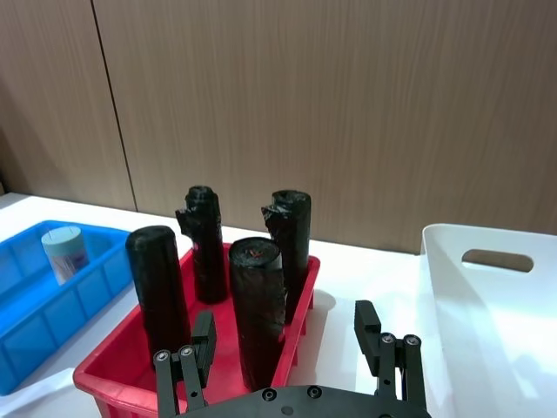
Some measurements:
Determine the distance from the surface at (521, 164) to the surface at (124, 328). (in metres) Just the number. -> 0.543
For this image, determine the depth of the surface at (215, 181). (in metres) Just the number. -> 0.648
Is the surface at (42, 162) more distant from the camera than 2 metres? Reply YES or NO. -> NO.
So how far away from us is the surface at (459, 174) in this picture? (in metres) Just the number. -> 0.505
What is the distance between the camera and the surface at (521, 164)? (in metres) Just the number. -> 0.473
How far away from the viewer does the surface at (124, 328) sit? (in metres) Just the number. -> 0.339
Estimate depth: the surface at (477, 103). (in metres) Just the number. -> 0.459
